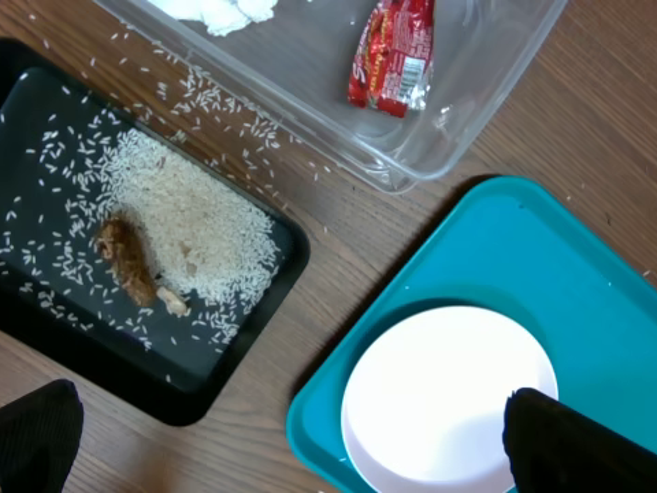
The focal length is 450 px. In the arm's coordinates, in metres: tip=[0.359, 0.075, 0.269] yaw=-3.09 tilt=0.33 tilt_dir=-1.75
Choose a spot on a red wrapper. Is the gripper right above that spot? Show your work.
Red wrapper: pixel (393, 55)
Where the gripper would land: (270, 245)
Gap right in the image ~ 0.088 m
Gap up in the image ~ 0.142 m
Image right, in the arm's axes = (cos(yaw), sin(yaw)) = (cos(-3.09), sin(-3.09)) = (-0.999, -0.052)
Image up, in the arm's axes = (-sin(yaw), cos(yaw)) = (0.052, -0.999)
Move = gap right * image right + gap up * image up = 0.088 * (-0.999, -0.052) + 0.142 * (0.052, -0.999) = (-0.081, -0.146) m
Goal = tip + move = (0.359, 0.075) + (-0.081, -0.146) = (0.278, -0.071) m
Distance to move = sqrt((-0.081)**2 + (-0.146)**2) = 0.167 m
Lined up (within 0.02 m)? 0.167 >= 0.02, so no
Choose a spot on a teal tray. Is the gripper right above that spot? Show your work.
Teal tray: pixel (511, 259)
Where the gripper would land: (270, 245)
Gap right in the image ~ 0.205 m
Gap up in the image ~ -0.013 m
Image right, in the arm's axes = (cos(yaw), sin(yaw)) = (cos(-3.09), sin(-3.09)) = (-0.999, -0.052)
Image up, in the arm's axes = (-sin(yaw), cos(yaw)) = (0.052, -0.999)
Move = gap right * image right + gap up * image up = 0.205 * (-0.999, -0.052) + (-0.013) * (0.052, -0.999) = (-0.205, 0.002) m
Goal = tip + move = (0.359, 0.075) + (-0.205, 0.002) = (0.154, 0.077) m
Distance to move = sqrt((-0.205)**2 + 0.002**2) = 0.205 m
Lined up (within 0.02 m)? 0.205 >= 0.02, so no
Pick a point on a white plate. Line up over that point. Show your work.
White plate: pixel (438, 374)
Where the gripper would land: (270, 245)
Gap right in the image ~ 0.146 m
Gap up in the image ~ -0.114 m
Image right, in the arm's axes = (cos(yaw), sin(yaw)) = (cos(-3.09), sin(-3.09)) = (-0.999, -0.052)
Image up, in the arm's axes = (-sin(yaw), cos(yaw)) = (0.052, -0.999)
Move = gap right * image right + gap up * image up = 0.146 * (-0.999, -0.052) + (-0.114) * (0.052, -0.999) = (-0.152, 0.106) m
Goal = tip + move = (0.359, 0.075) + (-0.152, 0.106) = (0.207, 0.181) m
Distance to move = sqrt((-0.152)**2 + 0.106**2) = 0.185 m
Lined up before the move (within 0.02 m)? 0.185 >= 0.02, so no
